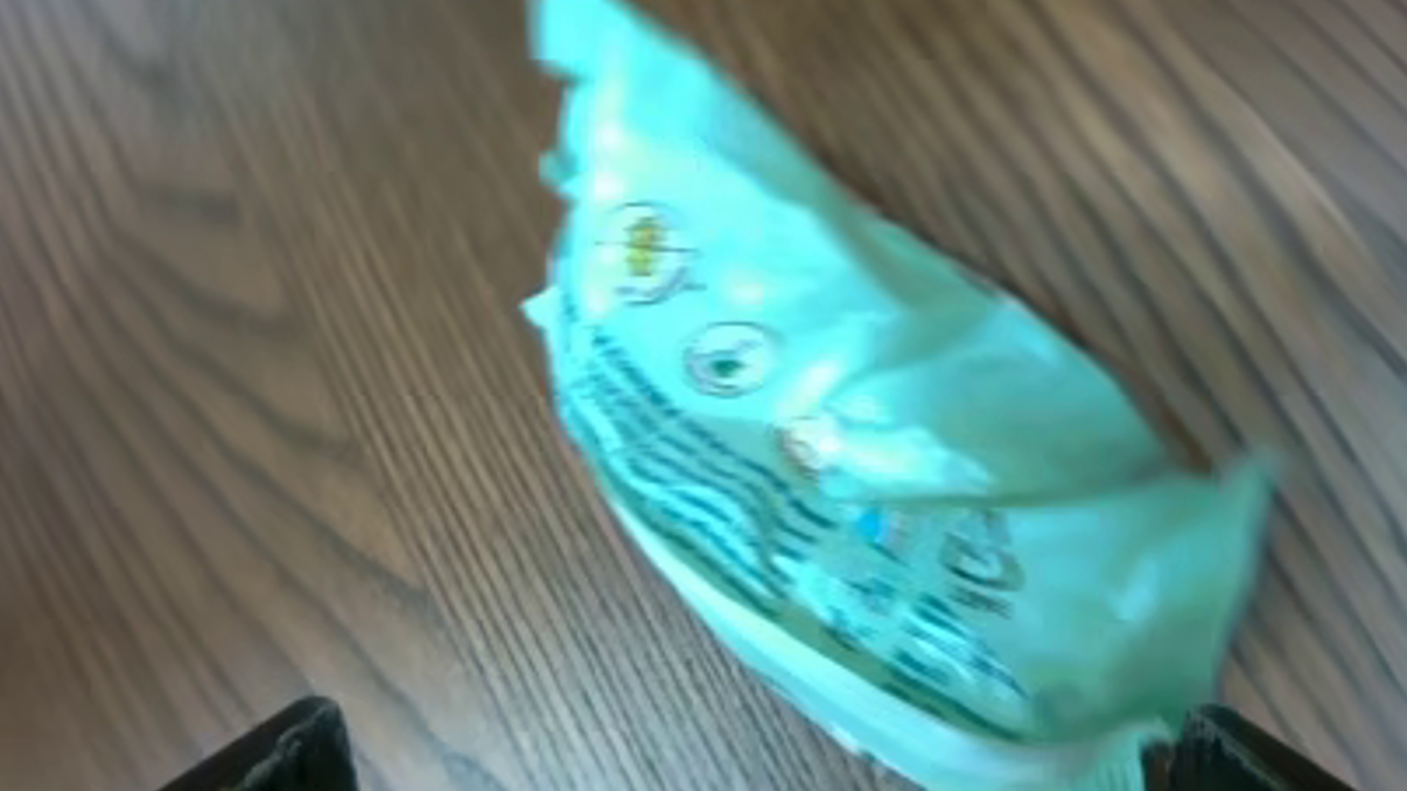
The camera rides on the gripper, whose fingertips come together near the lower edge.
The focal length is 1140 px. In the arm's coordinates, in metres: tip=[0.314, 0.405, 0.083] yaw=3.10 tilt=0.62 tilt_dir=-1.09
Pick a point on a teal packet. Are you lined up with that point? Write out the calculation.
Teal packet: pixel (897, 491)
Spot straight below the gripper: (881, 670)
Offset right in the picture ≈ 0.001 m
Offset up in the picture ≈ 0.022 m
Picture right, in the arm's axes = (cos(yaw), sin(yaw)) = (cos(3.10), sin(3.10)) = (-0.999, 0.042)
Picture up, in the arm's axes = (-sin(yaw), cos(yaw)) = (-0.042, -0.999)
Move = offset right · picture right + offset up · picture up = 0.001 · (-0.999, 0.042) + 0.022 · (-0.042, -0.999) = (-0.002, -0.022) m
New position = tip + move = (0.314, 0.405) + (-0.002, -0.022) = (0.312, 0.383) m
Distance to move = √((-0.002)² + (-0.022)²) = 0.022 m
Lined up (within 0.02 m)? 0.022 ≥ 0.02, so no
